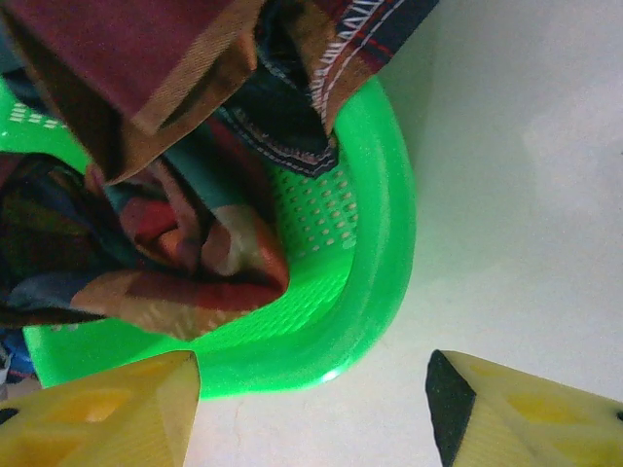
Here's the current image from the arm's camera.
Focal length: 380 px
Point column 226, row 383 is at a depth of 15.0 centimetres.
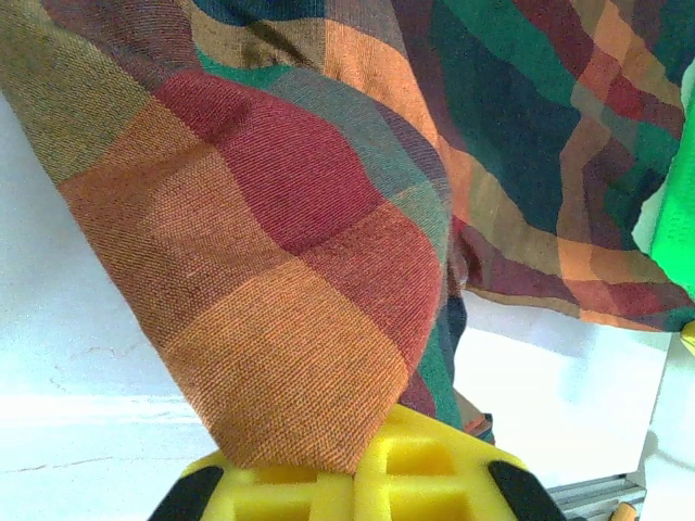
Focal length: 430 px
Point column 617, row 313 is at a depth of 35.3 centimetres.
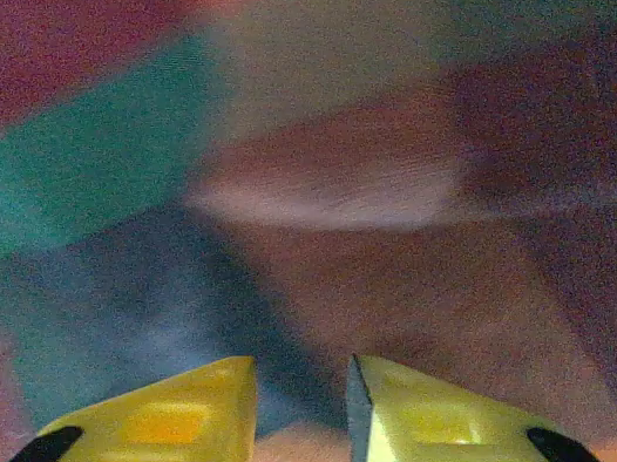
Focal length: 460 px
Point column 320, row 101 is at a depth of 9.6 centimetres.
